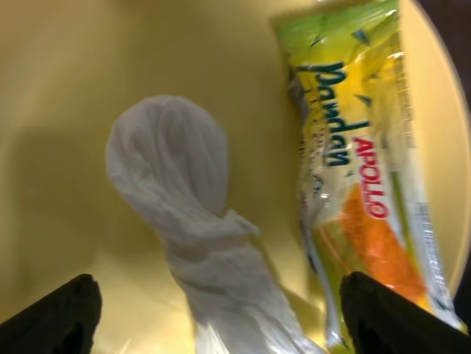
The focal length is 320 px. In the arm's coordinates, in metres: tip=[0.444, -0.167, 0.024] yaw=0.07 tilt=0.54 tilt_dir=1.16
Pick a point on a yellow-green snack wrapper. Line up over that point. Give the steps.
Yellow-green snack wrapper: at (365, 212)
Where the gripper would land: (206, 279)
Offset right in the image ≈ 0.062 m
Offset up in the image ≈ 0.022 m
Image right, in the arm's axes = (cos(yaw), sin(yaw)) = (cos(0.07), sin(0.07)) = (0.998, 0.070)
Image up, in the arm's axes = (-sin(yaw), cos(yaw)) = (-0.070, 0.998)
Move = offset right × image right + offset up × image up = 0.062 × (0.998, 0.070) + 0.022 × (-0.070, 0.998) = (0.060, 0.026) m
Goal = tip + move = (0.444, -0.167) + (0.060, 0.026) = (0.504, -0.141) m
Length of the move = √(0.060² + 0.026²) = 0.065 m
Lined up already (within 0.02 m)? 0.065 ≥ 0.02, so no
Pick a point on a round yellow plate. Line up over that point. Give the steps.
Round yellow plate: at (51, 63)
Where the gripper would land: (206, 279)
Offset right in the image ≈ -0.049 m
Offset up in the image ≈ 0.069 m
Image right, in the arm's axes = (cos(yaw), sin(yaw)) = (cos(0.07), sin(0.07)) = (0.998, 0.070)
Image up, in the arm's axes = (-sin(yaw), cos(yaw)) = (-0.070, 0.998)
Move = offset right × image right + offset up × image up = -0.049 × (0.998, 0.070) + 0.069 × (-0.070, 0.998) = (-0.054, 0.065) m
Goal = tip + move = (0.444, -0.167) + (-0.054, 0.065) = (0.390, -0.102) m
Length of the move = √((-0.054)² + 0.065²) = 0.085 m
Lined up already (within 0.02 m)? 0.085 ≥ 0.02, so no
